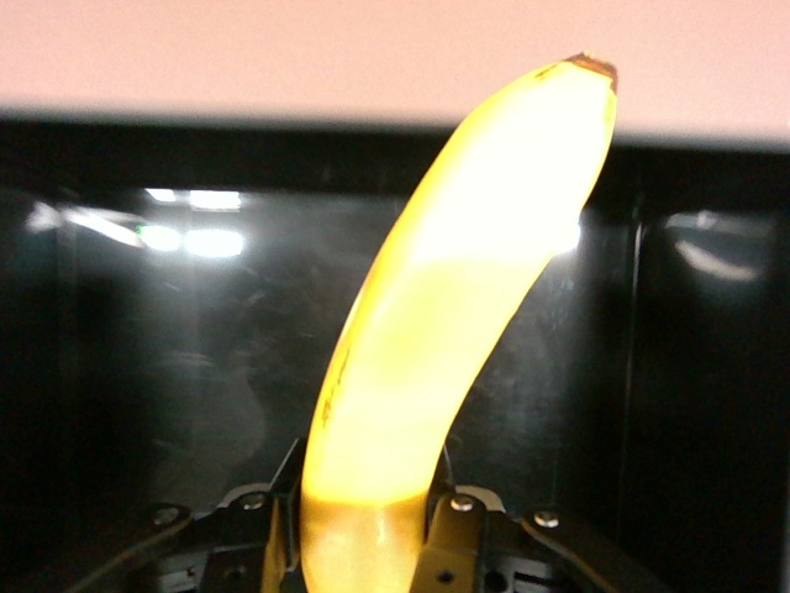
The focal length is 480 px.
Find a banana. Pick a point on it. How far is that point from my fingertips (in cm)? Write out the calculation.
Where the fingertips would meet: pixel (368, 482), depth ≈ 16.4 cm
Banana: pixel (470, 243), depth ≈ 10.0 cm
Forward = object depth - fingertip depth = 10.0 - 16.4 = -6.4 cm
Right of the fingertips ≈ 2.5 cm
Down from the fingertips ≈ -7.4 cm
Distance = √(forward² + right² + down²) = √((-6.4)² + 2.5² + (-7.4)²) = 10.1 cm
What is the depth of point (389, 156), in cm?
19.1
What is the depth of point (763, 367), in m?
0.182
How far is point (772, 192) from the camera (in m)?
0.175
